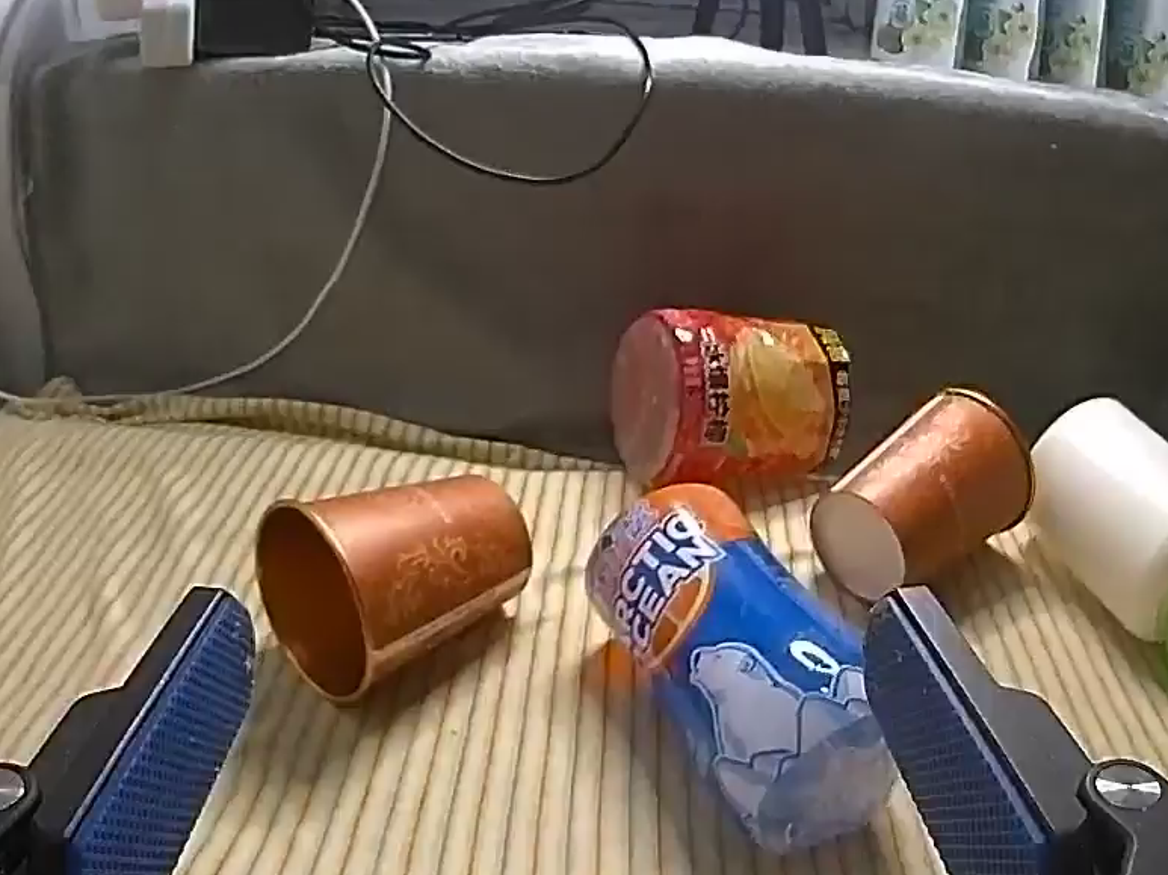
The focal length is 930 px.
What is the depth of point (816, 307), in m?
0.485
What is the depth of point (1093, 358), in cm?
48.9
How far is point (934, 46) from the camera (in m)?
0.596
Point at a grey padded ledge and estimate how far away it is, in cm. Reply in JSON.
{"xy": [1043, 248], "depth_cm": 46.7}
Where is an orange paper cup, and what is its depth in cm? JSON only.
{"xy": [370, 575], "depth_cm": 28.6}
